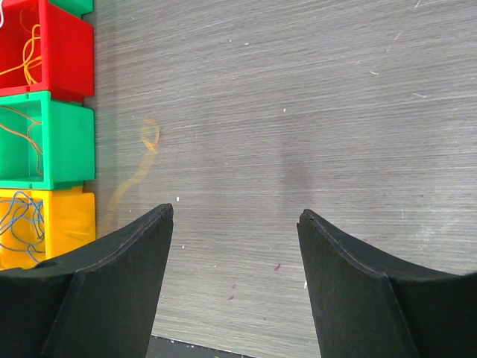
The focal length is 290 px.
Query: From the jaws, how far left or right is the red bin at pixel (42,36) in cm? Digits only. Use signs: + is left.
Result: 23.6
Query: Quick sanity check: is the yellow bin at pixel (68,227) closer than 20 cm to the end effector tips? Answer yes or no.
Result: No.
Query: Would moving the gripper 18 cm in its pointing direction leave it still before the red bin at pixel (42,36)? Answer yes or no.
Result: Yes.
